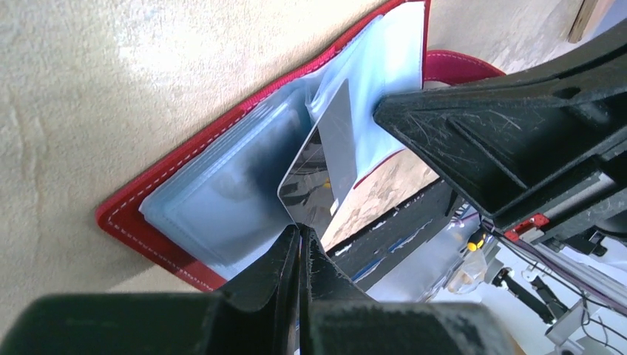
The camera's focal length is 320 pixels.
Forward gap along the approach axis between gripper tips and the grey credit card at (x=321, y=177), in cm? 1.4 cm or so.
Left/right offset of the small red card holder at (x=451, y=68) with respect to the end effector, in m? Approximately 0.083 m to the right.
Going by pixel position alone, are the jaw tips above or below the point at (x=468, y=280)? In the image, the jaw tips are above the point at (x=468, y=280).
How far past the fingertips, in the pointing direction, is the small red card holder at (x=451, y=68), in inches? Close to 3.3 in.
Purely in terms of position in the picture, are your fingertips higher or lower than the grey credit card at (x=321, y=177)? The fingertips are lower in the picture.
